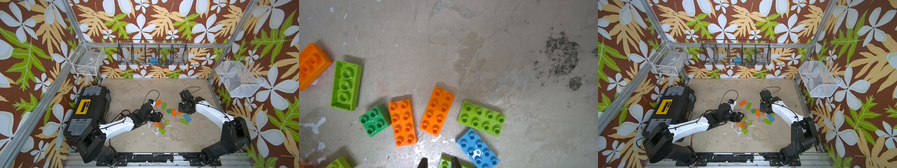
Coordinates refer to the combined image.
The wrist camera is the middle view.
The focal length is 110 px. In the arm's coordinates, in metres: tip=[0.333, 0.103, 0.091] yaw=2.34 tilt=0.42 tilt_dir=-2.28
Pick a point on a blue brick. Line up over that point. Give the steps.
Blue brick: at (478, 151)
Where the gripper would land: (441, 131)
Gap right in the picture ~ 0.055 m
Gap up in the picture ~ -0.025 m
Picture right, in the arm's axes = (cos(yaw), sin(yaw)) = (cos(2.34), sin(2.34)) = (-0.696, 0.718)
Picture up, in the arm's axes = (-sin(yaw), cos(yaw)) = (-0.718, -0.696)
Move = gap right * picture right + gap up * picture up = 0.055 * (-0.696, 0.718) + (-0.025) * (-0.718, -0.696) = (-0.020, 0.057) m
Target = tip + move = (0.333, 0.103) + (-0.020, 0.057) = (0.313, 0.160) m
Distance to move = sqrt((-0.020)**2 + 0.057**2) = 0.060 m
Lined up before moving (within 0.02 m)? 0.060 >= 0.02, so no
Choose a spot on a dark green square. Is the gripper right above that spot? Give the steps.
Dark green square: at (374, 121)
Where the gripper would land: (441, 131)
Gap right in the picture ~ -0.094 m
Gap up in the picture ~ 0.018 m
Picture right, in the arm's axes = (cos(yaw), sin(yaw)) = (cos(2.34), sin(2.34)) = (-0.696, 0.718)
Picture up, in the arm's axes = (-sin(yaw), cos(yaw)) = (-0.718, -0.696)
Move = gap right * picture right + gap up * picture up = -0.094 * (-0.696, 0.718) + 0.018 * (-0.718, -0.696) = (0.052, -0.080) m
Target = tip + move = (0.333, 0.103) + (0.052, -0.080) = (0.385, 0.023) m
Distance to move = sqrt(0.052**2 + (-0.080)**2) = 0.095 m
Lined up (within 0.02 m)? 0.095 >= 0.02, so no
